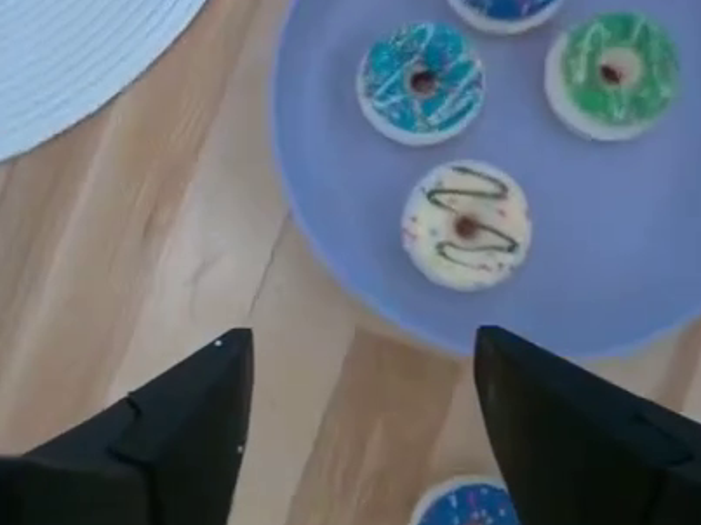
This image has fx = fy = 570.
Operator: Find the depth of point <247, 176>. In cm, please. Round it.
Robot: 23 centimeters
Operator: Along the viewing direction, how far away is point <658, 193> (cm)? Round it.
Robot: 22 centimeters
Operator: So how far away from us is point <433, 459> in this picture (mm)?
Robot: 227 millimeters
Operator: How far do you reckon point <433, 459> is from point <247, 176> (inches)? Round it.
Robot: 5 inches
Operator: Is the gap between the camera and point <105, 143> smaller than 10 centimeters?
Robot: no
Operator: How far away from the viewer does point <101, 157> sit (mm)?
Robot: 233 millimeters
